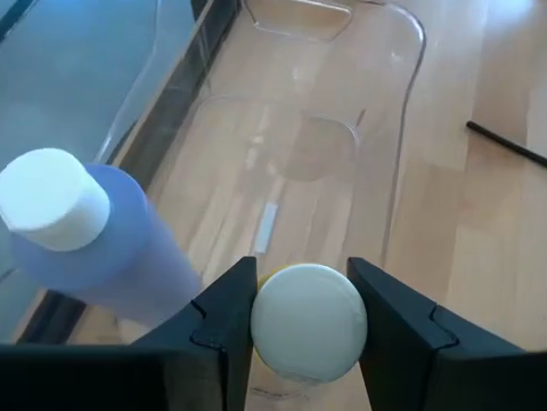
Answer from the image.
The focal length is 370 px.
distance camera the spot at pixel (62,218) 10.4 centimetres
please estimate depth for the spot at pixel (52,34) 145.8 centimetres
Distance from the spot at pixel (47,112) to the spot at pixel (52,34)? 38.7 centimetres
